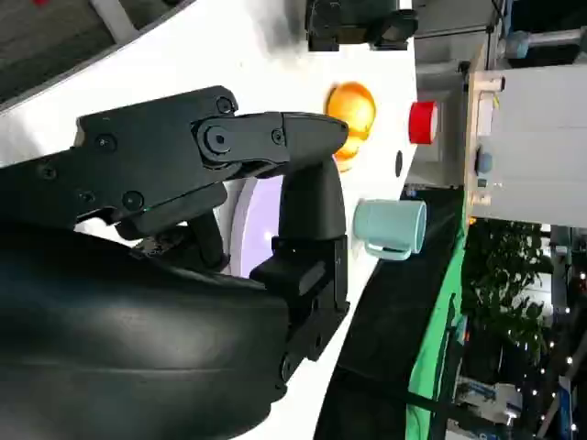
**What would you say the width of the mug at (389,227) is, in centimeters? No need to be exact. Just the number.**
11

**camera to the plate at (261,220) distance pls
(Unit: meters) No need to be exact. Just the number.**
0.32

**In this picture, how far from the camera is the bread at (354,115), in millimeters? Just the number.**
411

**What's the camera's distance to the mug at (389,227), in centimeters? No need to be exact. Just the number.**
52

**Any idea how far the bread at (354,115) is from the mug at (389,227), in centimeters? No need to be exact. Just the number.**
18

